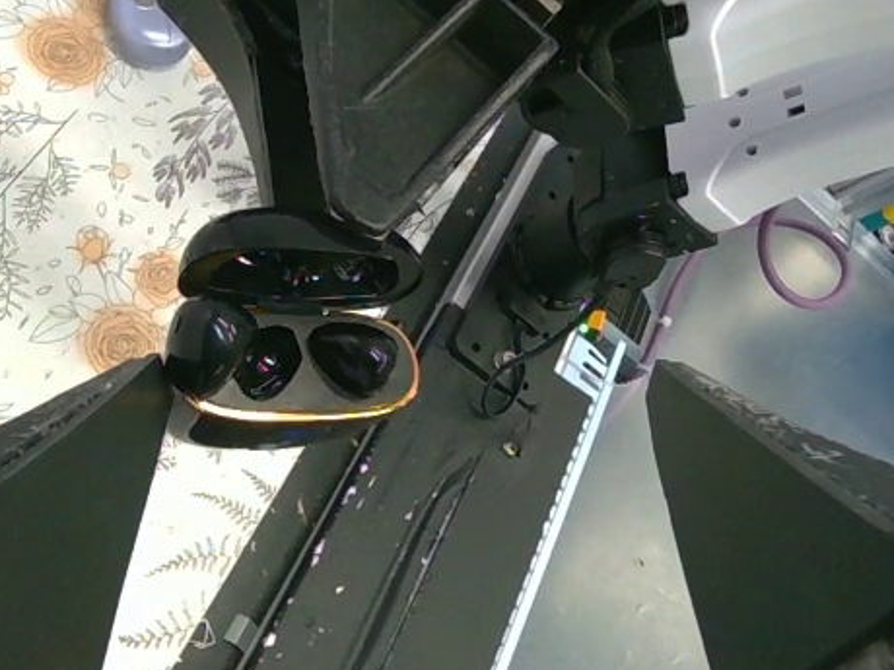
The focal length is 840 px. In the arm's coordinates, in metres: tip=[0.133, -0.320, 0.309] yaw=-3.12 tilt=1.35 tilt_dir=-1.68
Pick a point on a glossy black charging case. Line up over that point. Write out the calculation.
Glossy black charging case: pixel (288, 368)
Going straight down, the gripper lands at: (361, 401)
Gap right in the picture ≈ -0.016 m
Gap up in the picture ≈ 0.004 m
Picture right, in the arm's axes = (cos(yaw), sin(yaw)) = (cos(-3.12), sin(-3.12)) = (-1.000, -0.022)
Picture up, in the arm's axes = (-sin(yaw), cos(yaw)) = (0.022, -1.000)
Move = gap right × picture right + gap up × picture up = -0.016 × (-1.000, -0.022) + 0.004 × (0.022, -1.000) = (0.016, -0.004) m
New position = tip + move = (0.133, -0.320) + (0.016, -0.004) = (0.149, -0.324) m
Length of the move = √(0.016² + (-0.004)²) = 0.016 m
Lined up to begin with (within 0.02 m)? 0.016 < 0.02, so yes
